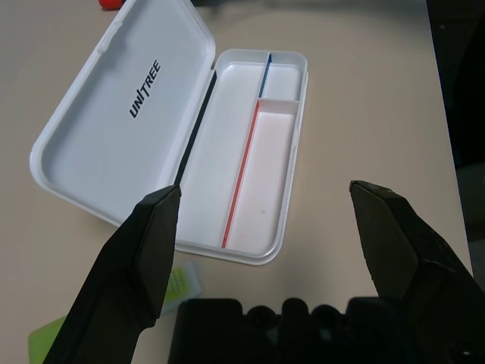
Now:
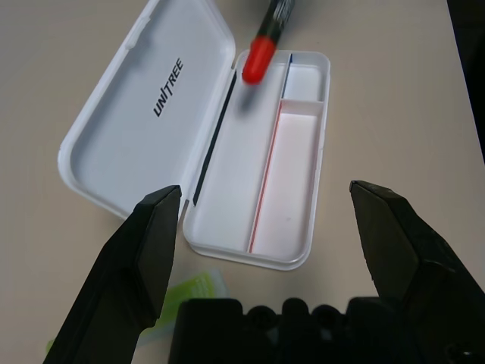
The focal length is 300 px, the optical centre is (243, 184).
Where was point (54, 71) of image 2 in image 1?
[39, 71]
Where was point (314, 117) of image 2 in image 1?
[290, 116]
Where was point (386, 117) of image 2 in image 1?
[361, 116]
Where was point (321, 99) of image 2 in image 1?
[298, 98]
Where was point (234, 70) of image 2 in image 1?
[214, 71]
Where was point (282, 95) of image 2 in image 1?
[260, 94]
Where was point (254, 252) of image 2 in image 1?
[227, 247]
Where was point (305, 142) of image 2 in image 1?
[280, 141]
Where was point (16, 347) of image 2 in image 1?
out of view
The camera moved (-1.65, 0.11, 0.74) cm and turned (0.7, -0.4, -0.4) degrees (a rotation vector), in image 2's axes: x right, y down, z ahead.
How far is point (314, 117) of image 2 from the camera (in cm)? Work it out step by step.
Same point in image 1: (290, 116)
Lens distortion: small
With the camera's turn undone = (290, 116) rotated by (-0.7, 0.4, 0.4) degrees = (292, 120)
Disparity in x = 292 - 314 = -22 px
Pixels from centre = 292 - 243 = 49 px
Depth = (focal length * move right - pixels from centre * move ahead) / disparity = (300 * (-1.65) - 49 * 0.74) / (-22) = (-495 - 36.26) / (-22) = -531.26 / (-22) = 24.1 cm
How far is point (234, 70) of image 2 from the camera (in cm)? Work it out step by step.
Same point in image 1: (214, 71)
Lens distortion: small
With the camera's turn undone = (214, 71) rotated by (-0.7, 0.4, 0.4) degrees = (217, 75)
Disparity in x = 217 - 234 = -17 px
Pixels from centre = 217 - 243 = -26 px
Depth = (focal length * move right - pixels from centre * move ahead) / disparity = (300 * (-1.65) - (-26) * 0.74) / (-17) = (-495 - (-19.24)) / (-17) = -475.76 / (-17) = 28.0 cm
